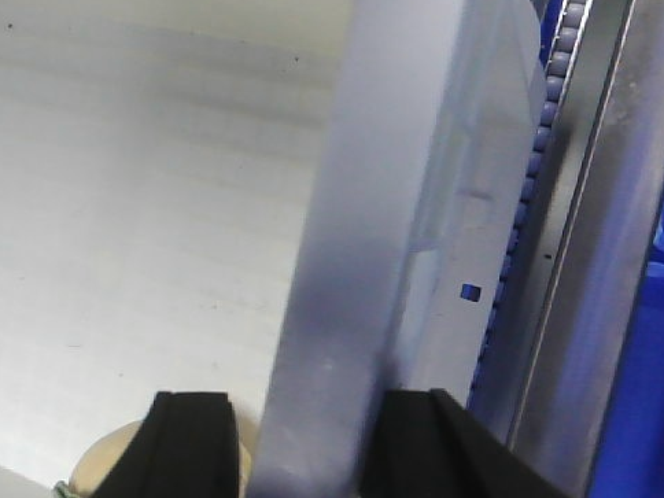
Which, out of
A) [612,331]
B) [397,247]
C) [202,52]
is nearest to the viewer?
[397,247]

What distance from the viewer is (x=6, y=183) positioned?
1.267ft

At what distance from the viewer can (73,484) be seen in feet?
1.04

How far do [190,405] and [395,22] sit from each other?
66 millimetres

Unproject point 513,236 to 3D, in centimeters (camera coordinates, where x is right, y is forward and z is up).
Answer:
(9.2, 34.9, 0.6)

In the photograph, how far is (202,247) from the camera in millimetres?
352

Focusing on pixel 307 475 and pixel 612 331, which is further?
pixel 612 331

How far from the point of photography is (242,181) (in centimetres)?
34.7

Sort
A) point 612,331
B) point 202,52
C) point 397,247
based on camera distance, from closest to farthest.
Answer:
point 397,247
point 612,331
point 202,52

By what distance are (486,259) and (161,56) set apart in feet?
0.66

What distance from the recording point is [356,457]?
100 millimetres

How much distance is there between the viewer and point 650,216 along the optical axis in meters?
0.31

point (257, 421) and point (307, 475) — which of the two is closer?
point (307, 475)

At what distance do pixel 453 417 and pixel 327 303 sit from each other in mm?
26

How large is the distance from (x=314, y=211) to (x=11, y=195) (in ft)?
1.11

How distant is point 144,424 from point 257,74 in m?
0.27

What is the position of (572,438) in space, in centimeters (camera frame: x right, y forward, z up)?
(10.3, 29.8, -8.1)

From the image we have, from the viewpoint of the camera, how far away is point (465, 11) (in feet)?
0.32

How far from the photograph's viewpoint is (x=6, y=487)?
0.35 metres

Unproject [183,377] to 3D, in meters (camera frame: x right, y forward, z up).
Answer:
(-0.076, 0.345, -0.066)

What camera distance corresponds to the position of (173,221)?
1.174ft

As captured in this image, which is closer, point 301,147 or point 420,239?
point 420,239

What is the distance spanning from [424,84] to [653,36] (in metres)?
0.27
